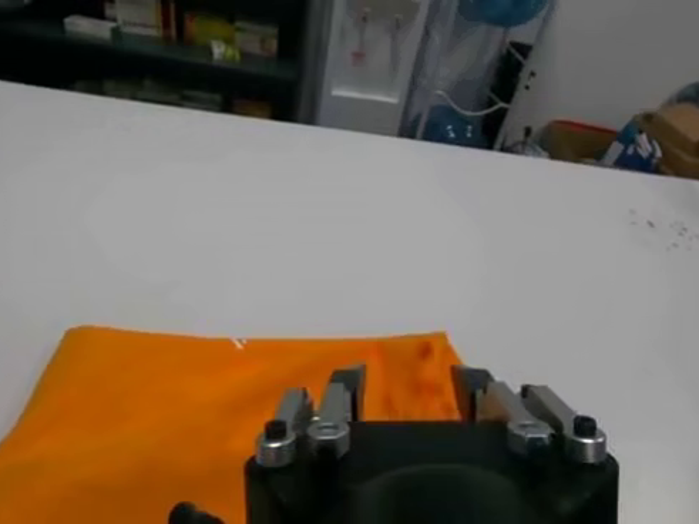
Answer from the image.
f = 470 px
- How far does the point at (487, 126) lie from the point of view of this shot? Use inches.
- About 74.9 inches
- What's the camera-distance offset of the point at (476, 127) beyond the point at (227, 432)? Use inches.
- About 62.4 inches
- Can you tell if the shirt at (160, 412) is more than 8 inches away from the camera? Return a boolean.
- True
